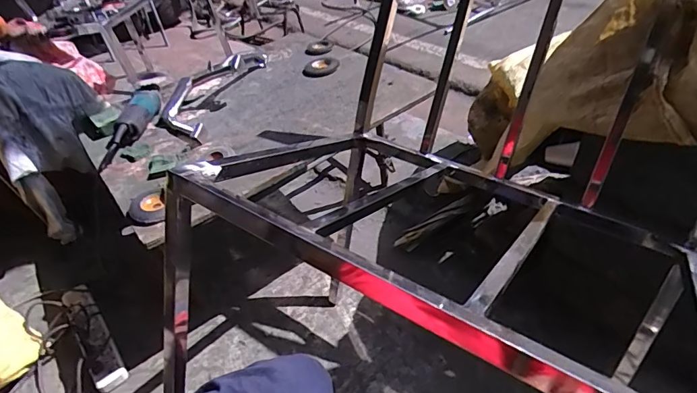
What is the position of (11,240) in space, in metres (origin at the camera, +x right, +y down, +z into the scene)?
(-1.050, 0.136, 1.360)

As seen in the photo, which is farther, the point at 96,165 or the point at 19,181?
the point at 19,181

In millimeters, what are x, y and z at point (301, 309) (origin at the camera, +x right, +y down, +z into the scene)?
(-119, 287, 1110)

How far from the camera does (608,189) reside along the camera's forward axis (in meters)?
0.851

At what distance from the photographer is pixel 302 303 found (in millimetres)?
1129

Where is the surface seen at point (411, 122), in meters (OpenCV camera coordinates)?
(0.244, -0.286, 1.690)

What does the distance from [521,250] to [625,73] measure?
378 mm

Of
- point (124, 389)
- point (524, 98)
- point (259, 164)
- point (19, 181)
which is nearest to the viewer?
point (259, 164)

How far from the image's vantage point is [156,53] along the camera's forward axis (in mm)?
2590

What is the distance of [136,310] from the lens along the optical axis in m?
1.206

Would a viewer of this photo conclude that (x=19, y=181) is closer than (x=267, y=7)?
Yes

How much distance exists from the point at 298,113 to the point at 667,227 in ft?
2.625

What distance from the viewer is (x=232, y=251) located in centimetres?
131.2

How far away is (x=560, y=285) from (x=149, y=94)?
1.111 m

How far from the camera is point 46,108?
119.7 centimetres

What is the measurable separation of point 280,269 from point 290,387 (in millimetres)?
803

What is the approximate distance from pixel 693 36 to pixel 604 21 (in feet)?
0.511

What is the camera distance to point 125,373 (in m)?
0.982

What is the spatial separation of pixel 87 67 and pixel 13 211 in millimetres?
574

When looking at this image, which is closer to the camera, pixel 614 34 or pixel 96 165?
pixel 614 34

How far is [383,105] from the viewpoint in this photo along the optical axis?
3.457 feet

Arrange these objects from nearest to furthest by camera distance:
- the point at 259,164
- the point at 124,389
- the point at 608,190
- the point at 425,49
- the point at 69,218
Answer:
the point at 259,164 < the point at 608,190 < the point at 124,389 < the point at 69,218 < the point at 425,49

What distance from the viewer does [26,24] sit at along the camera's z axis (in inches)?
59.14
